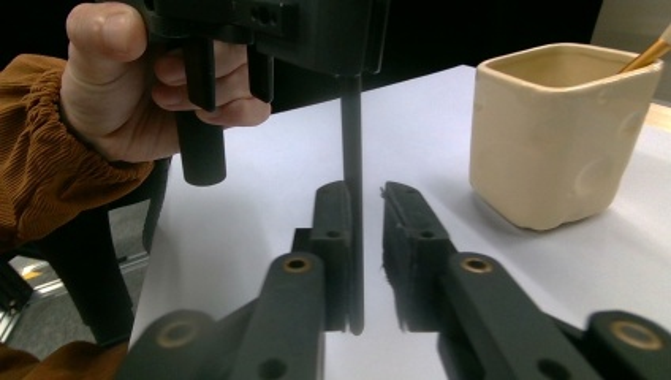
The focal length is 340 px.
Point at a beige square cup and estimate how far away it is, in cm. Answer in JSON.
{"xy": [556, 133], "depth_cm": 20.2}
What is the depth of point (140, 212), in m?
1.66
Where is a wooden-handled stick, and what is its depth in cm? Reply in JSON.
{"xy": [649, 54], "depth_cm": 19.9}
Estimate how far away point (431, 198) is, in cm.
30.5
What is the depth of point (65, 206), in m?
0.24
